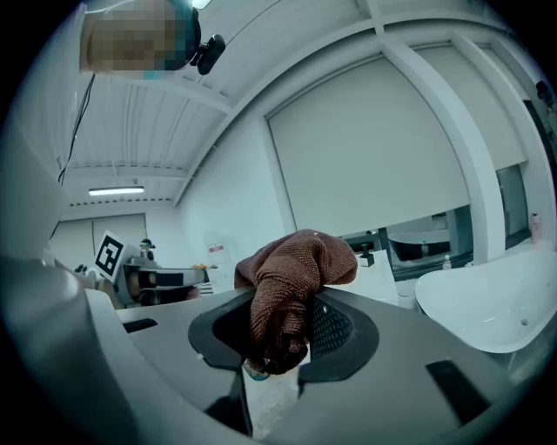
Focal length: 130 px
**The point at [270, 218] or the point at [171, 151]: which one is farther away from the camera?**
the point at [171, 151]

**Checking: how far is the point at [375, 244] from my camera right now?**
~53.6 inches

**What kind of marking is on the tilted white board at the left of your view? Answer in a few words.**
A black-and-white square fiducial marker

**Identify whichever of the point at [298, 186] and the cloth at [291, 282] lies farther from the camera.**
the point at [298, 186]

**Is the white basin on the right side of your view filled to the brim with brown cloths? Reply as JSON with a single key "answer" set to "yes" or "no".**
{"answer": "no"}

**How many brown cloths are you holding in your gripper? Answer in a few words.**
Just one

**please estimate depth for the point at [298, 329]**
~2.9 inches

